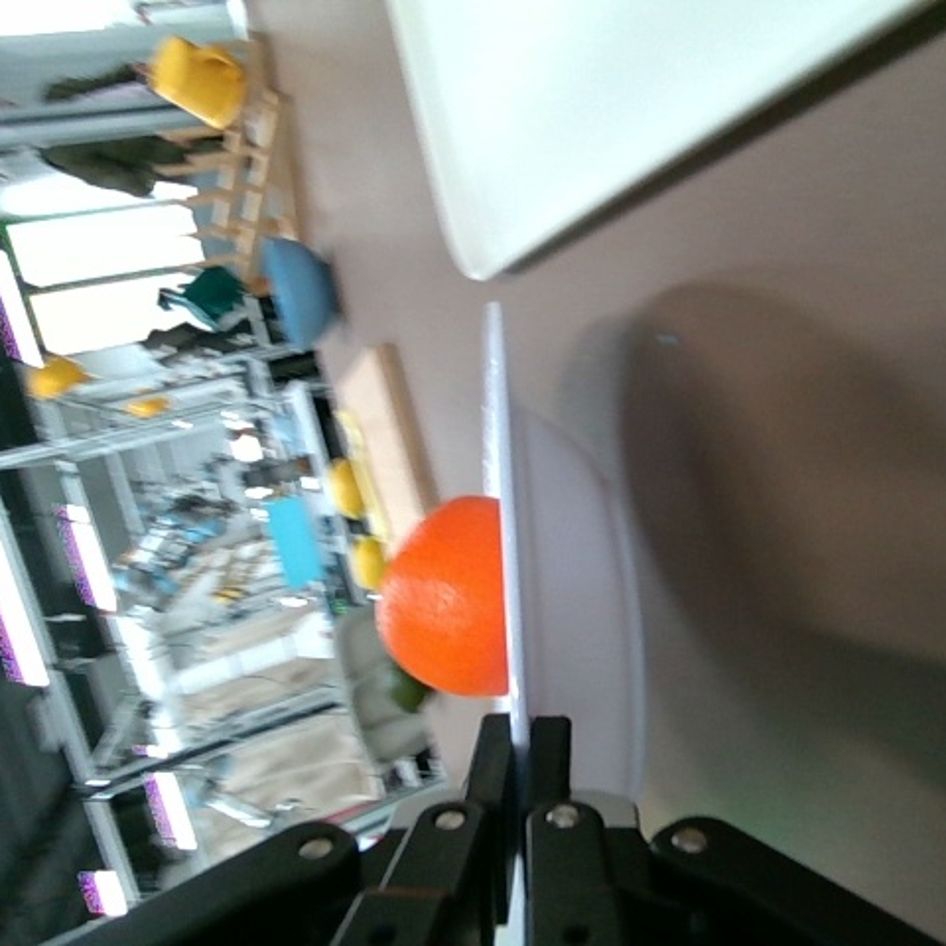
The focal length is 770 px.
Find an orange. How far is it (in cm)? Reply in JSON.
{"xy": [440, 611], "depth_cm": 23.2}
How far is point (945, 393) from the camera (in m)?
0.16
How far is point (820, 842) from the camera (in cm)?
22.8
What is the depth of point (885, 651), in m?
0.19
